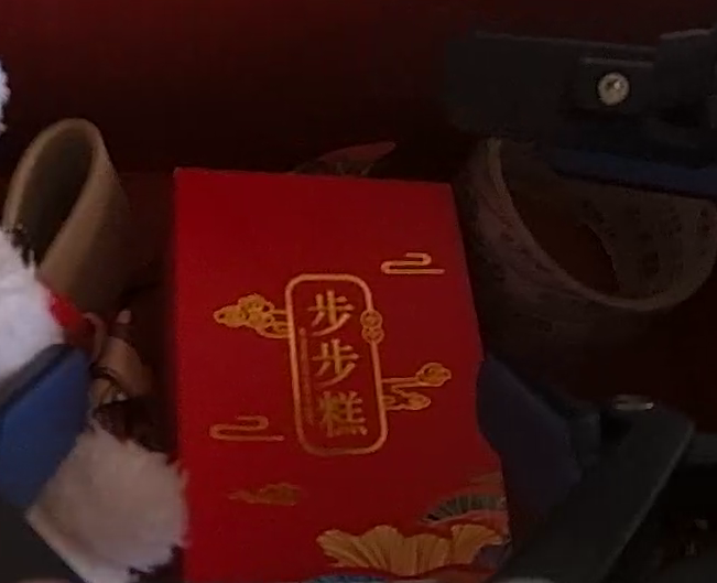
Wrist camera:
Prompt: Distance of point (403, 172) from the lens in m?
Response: around 0.255 m

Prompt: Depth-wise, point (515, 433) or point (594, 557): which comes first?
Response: point (594, 557)

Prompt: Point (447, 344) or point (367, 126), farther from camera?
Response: point (367, 126)

